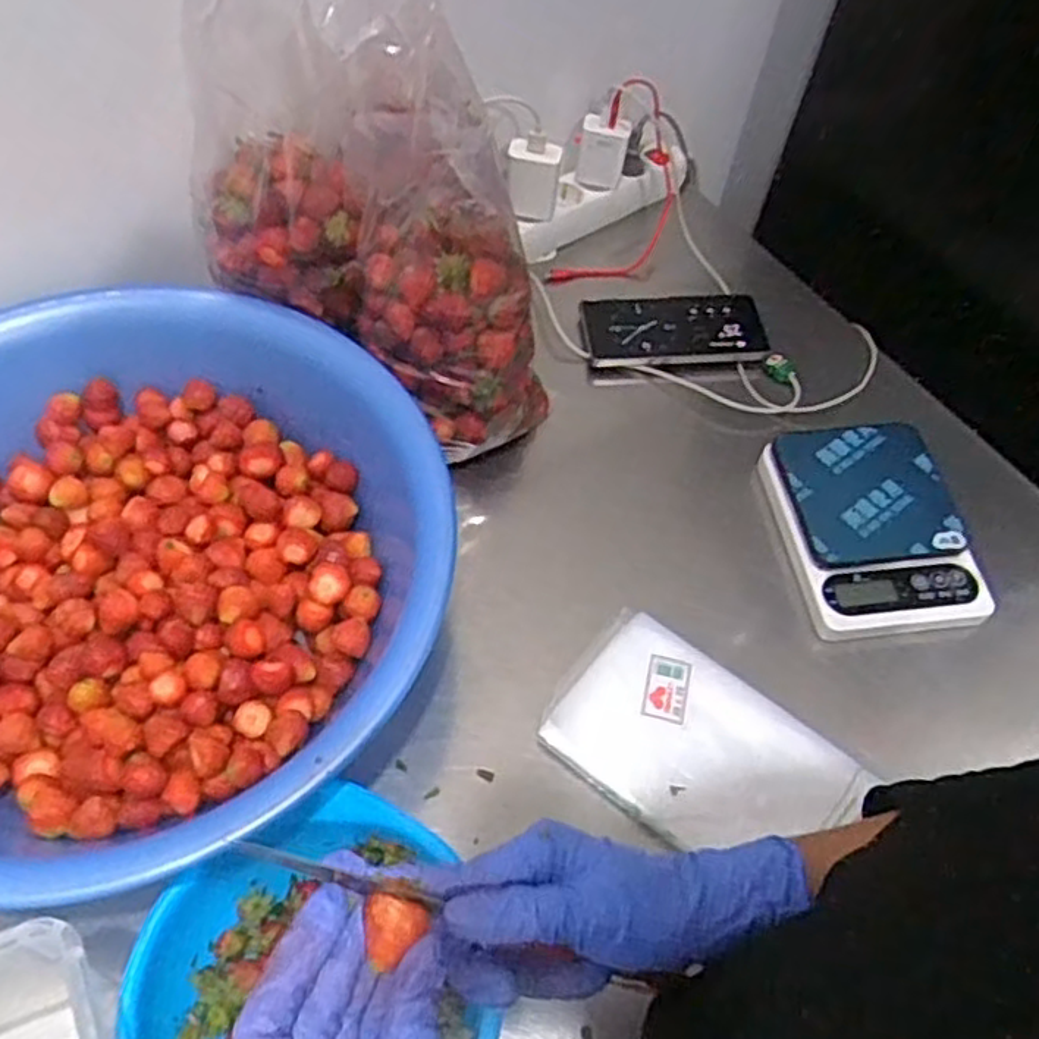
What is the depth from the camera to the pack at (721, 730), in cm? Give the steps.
Opposite edges: (597, 646), (845, 823)
Actual size across the line of sight ~ 20.4 cm
Size in pixels = sqrt((845 - 597)**2 + (823 - 646)**2) = 305 px
Focal length ~ 900 px
Distance = focal length * actual size / size in pixels = 900 * 20.4 / 305 = 60.2 cm
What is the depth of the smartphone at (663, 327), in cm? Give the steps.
Opposite edges: (581, 334), (765, 328)
Actual size across the line of sight ~ 17.0 cm
Size in pixels = sqrt((765 - 581)**2 + (334 - 328)**2) = 184 px
Distance = focal length * actual size / size in pixels = 900 * 17.0 / 184 = 83.2 cm
